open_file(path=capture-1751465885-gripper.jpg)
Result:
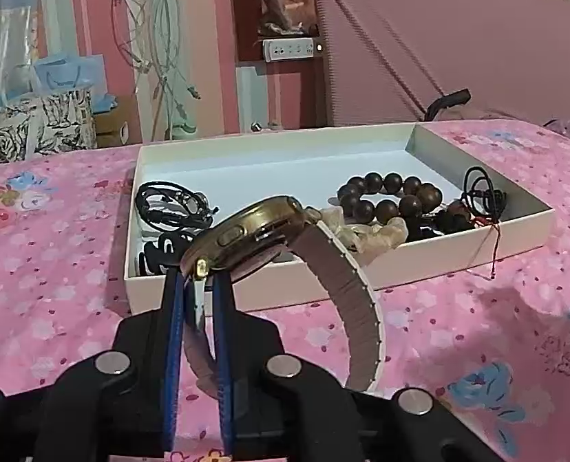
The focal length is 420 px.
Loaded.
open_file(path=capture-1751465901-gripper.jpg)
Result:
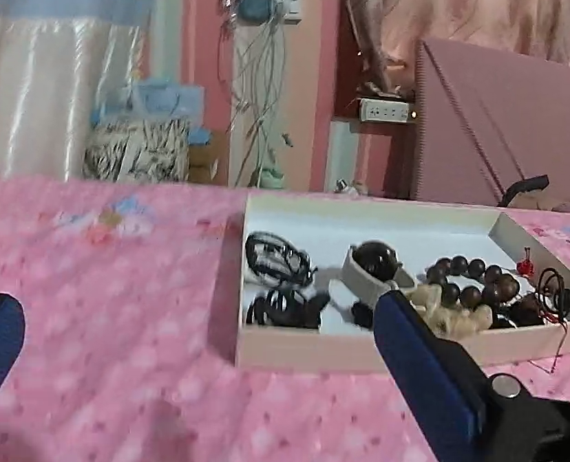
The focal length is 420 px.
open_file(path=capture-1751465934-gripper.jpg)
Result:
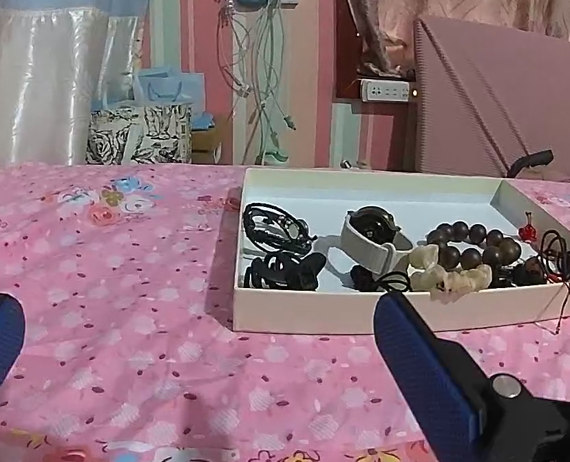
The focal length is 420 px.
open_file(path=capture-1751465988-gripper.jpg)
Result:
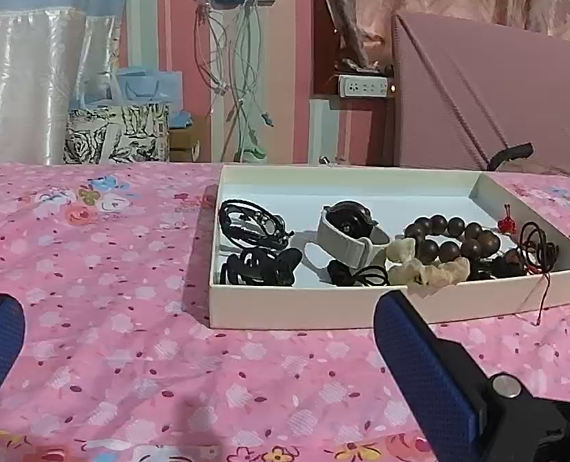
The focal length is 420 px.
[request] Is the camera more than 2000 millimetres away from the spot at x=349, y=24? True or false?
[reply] false
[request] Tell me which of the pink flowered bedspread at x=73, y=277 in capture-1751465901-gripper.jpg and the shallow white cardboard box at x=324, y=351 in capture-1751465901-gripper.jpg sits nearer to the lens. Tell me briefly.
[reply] Pretty sure it's the shallow white cardboard box.
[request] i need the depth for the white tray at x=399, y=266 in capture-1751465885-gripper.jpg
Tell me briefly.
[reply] About 269 millimetres.
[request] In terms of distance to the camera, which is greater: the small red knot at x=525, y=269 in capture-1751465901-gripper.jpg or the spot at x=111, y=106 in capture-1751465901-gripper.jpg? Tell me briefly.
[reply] It's the spot at x=111, y=106 in capture-1751465901-gripper.jpg.
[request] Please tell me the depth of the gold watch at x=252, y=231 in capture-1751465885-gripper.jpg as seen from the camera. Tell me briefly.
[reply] That's 125 millimetres.
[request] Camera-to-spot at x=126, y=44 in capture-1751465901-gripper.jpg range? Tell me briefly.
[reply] Roughly 1024 millimetres.
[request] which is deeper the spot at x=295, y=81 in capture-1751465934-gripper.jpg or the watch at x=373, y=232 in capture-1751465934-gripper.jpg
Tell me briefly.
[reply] The farther one is the spot at x=295, y=81 in capture-1751465934-gripper.jpg.
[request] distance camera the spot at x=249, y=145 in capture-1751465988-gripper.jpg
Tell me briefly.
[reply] Close to 1206 millimetres.
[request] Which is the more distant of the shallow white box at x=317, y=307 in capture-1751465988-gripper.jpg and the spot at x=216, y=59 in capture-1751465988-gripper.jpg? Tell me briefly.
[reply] Probably the spot at x=216, y=59 in capture-1751465988-gripper.jpg.
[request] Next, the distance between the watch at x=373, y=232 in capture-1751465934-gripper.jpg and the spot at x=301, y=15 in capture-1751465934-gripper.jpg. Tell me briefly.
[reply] ~951 millimetres
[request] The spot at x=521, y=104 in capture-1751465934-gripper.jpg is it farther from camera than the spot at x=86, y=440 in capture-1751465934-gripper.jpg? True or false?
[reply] true
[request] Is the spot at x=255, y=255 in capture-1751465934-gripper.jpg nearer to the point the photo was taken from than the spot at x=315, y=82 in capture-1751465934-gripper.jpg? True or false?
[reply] true
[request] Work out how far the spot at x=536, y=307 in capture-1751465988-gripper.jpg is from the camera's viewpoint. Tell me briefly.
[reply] Depth: 294 millimetres.
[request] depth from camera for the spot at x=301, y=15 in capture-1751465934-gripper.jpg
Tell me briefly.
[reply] 1070 millimetres from the camera.
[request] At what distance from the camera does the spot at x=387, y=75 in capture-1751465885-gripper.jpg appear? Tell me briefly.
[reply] I'd say 1116 millimetres.
